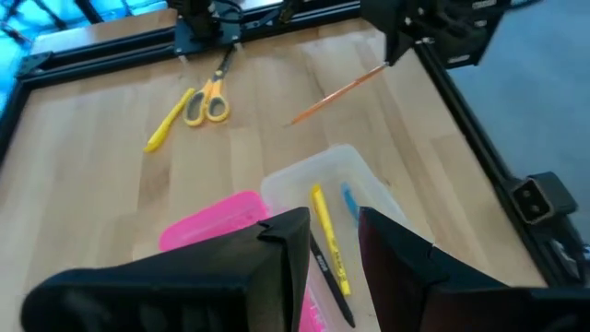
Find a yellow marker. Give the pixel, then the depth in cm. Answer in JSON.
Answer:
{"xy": [168, 120], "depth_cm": 48.2}

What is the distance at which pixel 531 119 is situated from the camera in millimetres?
1368

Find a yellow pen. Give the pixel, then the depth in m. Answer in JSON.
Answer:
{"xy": [329, 237], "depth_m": 0.350}

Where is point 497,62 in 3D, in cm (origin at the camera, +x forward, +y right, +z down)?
(156.9, 106.0, -56.8)

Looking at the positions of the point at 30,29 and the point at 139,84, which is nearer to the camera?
the point at 139,84

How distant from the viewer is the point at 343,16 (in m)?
0.57

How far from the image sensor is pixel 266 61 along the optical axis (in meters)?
0.54

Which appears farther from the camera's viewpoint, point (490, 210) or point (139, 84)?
point (139, 84)

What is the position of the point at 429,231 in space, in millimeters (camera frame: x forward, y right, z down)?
(356, 158, 74)

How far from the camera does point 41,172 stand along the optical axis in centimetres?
47.2

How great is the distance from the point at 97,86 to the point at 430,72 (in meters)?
0.60

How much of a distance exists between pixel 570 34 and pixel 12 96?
2.36 metres

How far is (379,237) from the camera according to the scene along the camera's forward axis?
81 millimetres

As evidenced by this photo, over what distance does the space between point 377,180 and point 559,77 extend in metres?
1.70

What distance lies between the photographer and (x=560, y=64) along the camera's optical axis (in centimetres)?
151.8

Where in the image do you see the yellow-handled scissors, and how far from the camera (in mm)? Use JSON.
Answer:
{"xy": [208, 96], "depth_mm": 499}

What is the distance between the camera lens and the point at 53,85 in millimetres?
578

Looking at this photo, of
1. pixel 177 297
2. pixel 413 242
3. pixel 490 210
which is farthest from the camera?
pixel 490 210

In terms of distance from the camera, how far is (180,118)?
1.625 ft

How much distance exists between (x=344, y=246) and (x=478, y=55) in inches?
23.79
